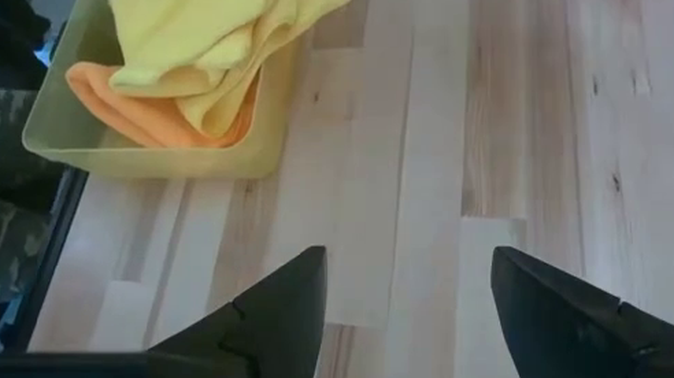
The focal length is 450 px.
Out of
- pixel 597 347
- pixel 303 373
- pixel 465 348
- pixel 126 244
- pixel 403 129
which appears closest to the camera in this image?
pixel 597 347

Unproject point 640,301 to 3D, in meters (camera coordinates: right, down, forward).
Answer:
(0.184, 0.068, 0.255)

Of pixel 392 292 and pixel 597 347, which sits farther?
pixel 392 292

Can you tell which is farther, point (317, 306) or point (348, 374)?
point (348, 374)

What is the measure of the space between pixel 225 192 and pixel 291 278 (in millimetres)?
285

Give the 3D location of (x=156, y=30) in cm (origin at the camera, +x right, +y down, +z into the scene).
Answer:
(-13.8, -12.2, 35.0)

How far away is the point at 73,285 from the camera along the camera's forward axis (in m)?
0.36

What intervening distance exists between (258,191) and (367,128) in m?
0.10

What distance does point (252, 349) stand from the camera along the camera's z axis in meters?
0.06

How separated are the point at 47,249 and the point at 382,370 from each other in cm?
29.4

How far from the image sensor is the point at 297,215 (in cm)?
33.5

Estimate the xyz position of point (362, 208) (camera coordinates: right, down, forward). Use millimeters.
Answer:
(19, 14, 324)

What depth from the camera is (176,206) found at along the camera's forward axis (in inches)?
14.42

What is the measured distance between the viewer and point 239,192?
356mm

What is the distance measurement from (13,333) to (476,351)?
0.35 metres

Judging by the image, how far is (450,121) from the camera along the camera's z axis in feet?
1.09

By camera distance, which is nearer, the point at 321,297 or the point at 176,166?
the point at 321,297

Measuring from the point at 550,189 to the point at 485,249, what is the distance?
6.1cm

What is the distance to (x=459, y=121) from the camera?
330 mm

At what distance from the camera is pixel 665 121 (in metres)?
0.29

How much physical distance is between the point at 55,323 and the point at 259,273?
6.59 inches

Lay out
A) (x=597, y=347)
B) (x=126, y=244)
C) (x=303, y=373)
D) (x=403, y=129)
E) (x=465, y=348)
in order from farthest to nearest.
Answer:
(x=126, y=244) → (x=403, y=129) → (x=465, y=348) → (x=303, y=373) → (x=597, y=347)

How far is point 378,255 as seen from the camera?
30.8cm
